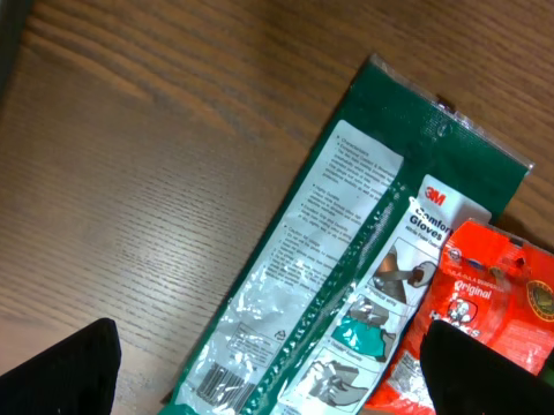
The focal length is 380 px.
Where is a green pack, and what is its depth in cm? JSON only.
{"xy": [405, 173], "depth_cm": 25.4}
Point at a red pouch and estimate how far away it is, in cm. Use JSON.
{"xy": [504, 293], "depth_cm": 25.0}
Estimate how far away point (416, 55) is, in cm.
24.7
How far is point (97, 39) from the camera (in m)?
0.238
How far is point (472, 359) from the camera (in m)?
0.071
